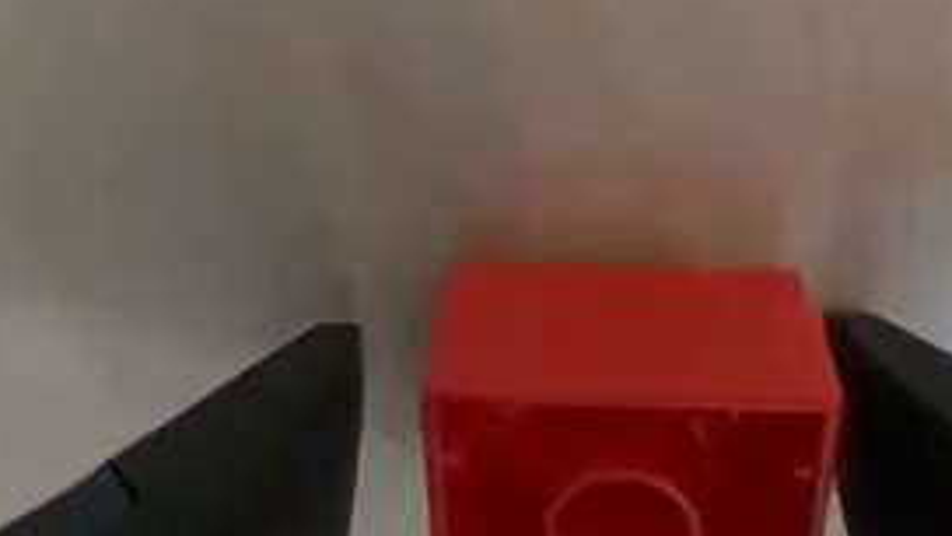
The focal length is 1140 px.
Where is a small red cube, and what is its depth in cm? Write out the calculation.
Position in the image: (628, 471)
Edges: (429, 470), (832, 481)
Size in the image = sqrt((832 - 429)**2 + (481 - 470)**2) = 403 px
Actual size ~ 3.0 cm
Distance from the camera = focal length * actual size / size in the image = 1140 * 3.0 / 403 = 8.5 cm
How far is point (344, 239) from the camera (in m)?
0.103
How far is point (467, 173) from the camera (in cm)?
9.9
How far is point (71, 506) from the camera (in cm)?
7.0
